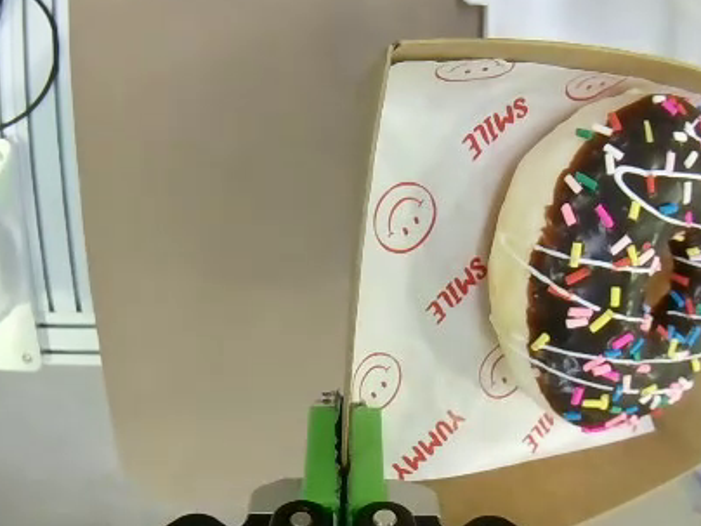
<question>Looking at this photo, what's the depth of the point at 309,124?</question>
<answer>Around 14.7 in.</answer>
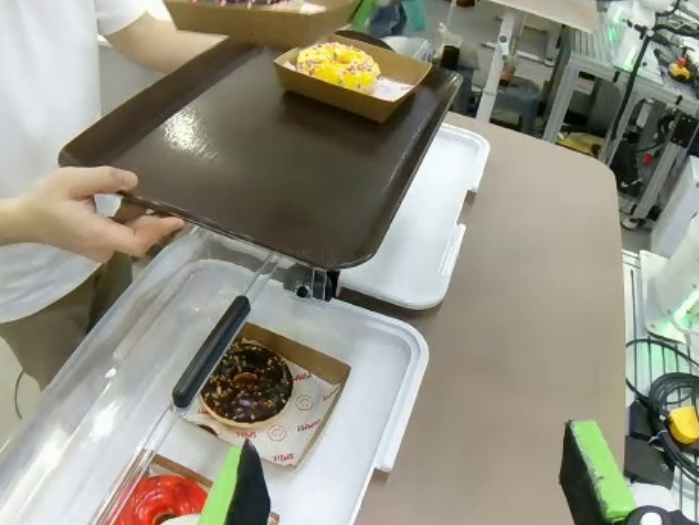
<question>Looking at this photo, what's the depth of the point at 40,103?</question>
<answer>Around 21.9 in.</answer>
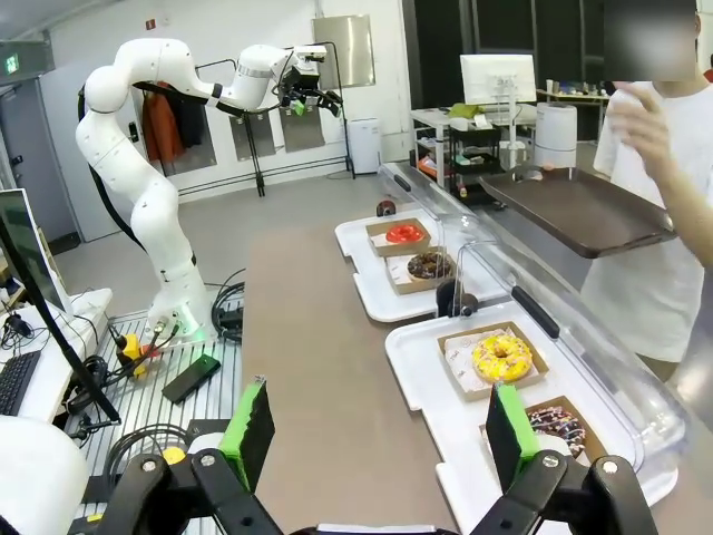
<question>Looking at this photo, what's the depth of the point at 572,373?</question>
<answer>Around 20.5 in.</answer>
